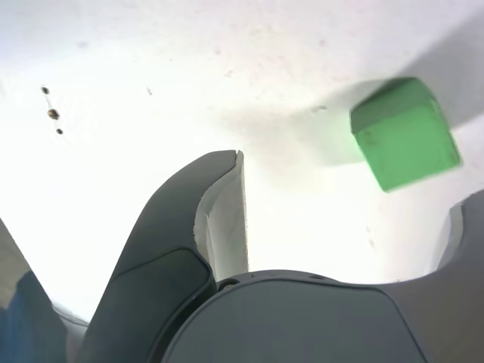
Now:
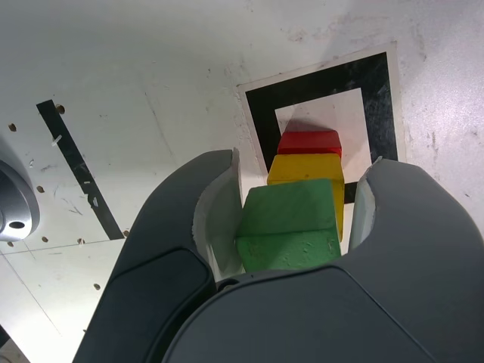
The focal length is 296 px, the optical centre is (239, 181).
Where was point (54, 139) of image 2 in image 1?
out of view
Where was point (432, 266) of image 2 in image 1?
on the gripper
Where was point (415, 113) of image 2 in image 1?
out of view
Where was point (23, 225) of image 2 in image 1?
out of view
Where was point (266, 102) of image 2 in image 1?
out of view
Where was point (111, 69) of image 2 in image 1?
out of view
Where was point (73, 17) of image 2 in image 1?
out of view
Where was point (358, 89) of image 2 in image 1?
out of view
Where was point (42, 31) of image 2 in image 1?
out of view
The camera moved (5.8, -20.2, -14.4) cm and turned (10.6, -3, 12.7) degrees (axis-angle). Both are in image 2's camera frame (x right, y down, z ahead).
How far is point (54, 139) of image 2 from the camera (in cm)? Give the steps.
In image 1: out of view, so can't triangulate
Depth: about 28.0 cm
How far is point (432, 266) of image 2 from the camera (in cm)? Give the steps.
In image 1: it moves with the camera, so can't triangulate
Depth: about 6.0 cm
